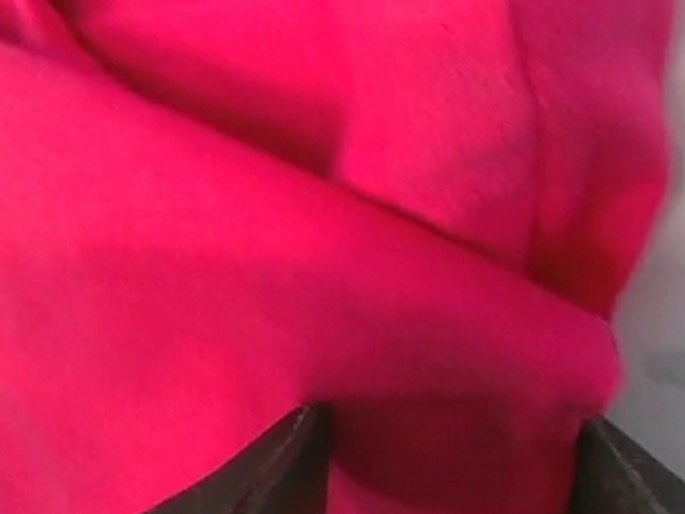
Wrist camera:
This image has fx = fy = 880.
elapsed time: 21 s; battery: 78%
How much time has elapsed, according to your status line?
21 seconds
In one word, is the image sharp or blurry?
Blurry
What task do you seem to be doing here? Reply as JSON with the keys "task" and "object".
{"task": "handling or folding fabric", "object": "bright pink cloth"}
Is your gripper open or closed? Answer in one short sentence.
The gripper is open, with its two fingers spread apart.
Range to the pink cloth at (x=170, y=290) (centimetres)?
14.9 cm
